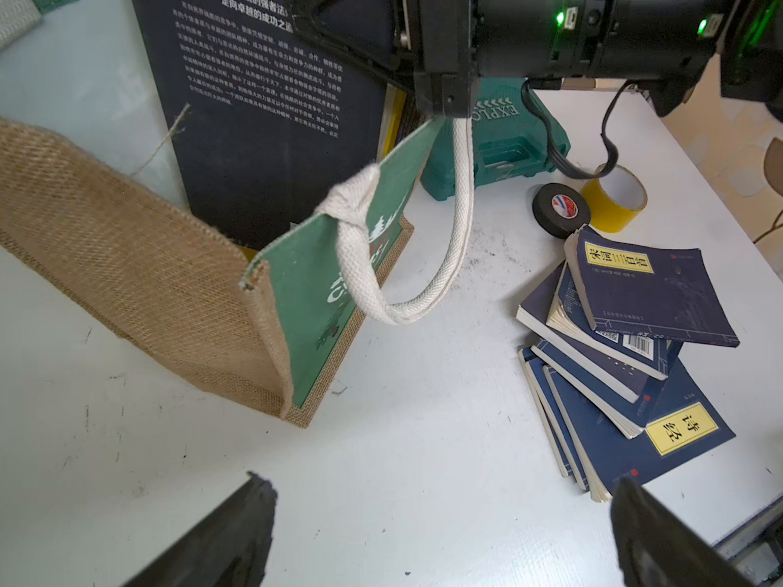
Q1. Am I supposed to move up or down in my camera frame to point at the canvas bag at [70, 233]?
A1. up

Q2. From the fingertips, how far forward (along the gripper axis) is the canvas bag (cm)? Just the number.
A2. 7.7

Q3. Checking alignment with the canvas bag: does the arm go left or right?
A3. left

